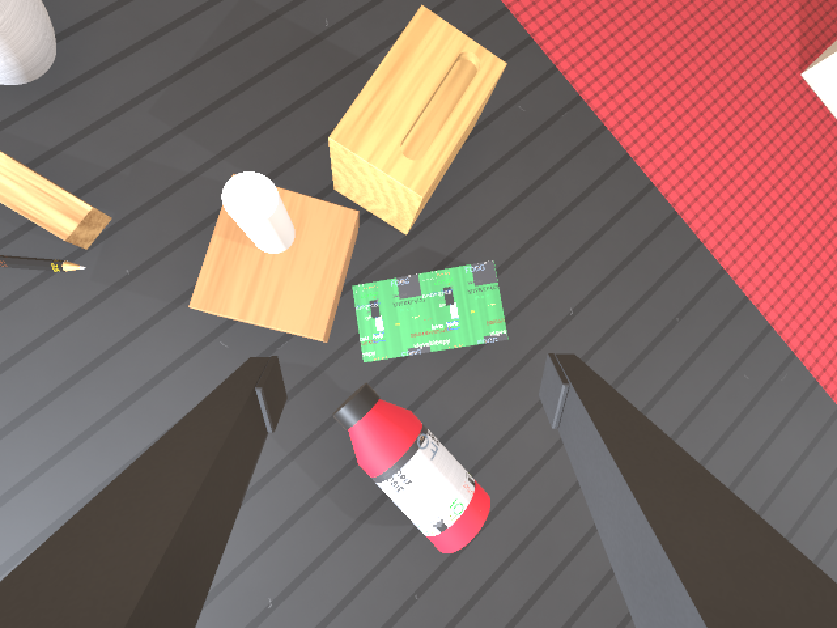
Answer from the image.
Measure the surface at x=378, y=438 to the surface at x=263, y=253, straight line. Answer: 5.2 inches
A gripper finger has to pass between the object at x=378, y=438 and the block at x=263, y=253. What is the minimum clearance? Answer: 1.5 inches
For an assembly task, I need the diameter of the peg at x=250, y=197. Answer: 1.0 inches
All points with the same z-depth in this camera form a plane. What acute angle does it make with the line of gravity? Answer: 79°
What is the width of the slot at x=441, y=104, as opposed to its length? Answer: 0.6 inches
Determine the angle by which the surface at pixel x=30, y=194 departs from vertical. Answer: 90°
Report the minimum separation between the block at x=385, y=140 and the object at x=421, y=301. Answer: 1.3 inches
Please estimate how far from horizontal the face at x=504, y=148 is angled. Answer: 0°
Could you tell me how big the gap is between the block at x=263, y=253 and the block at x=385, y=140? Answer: 0.7 inches
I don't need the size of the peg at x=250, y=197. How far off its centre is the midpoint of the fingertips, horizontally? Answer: 4.2 inches
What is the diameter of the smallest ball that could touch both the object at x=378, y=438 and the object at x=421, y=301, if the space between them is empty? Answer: 0.8 inches
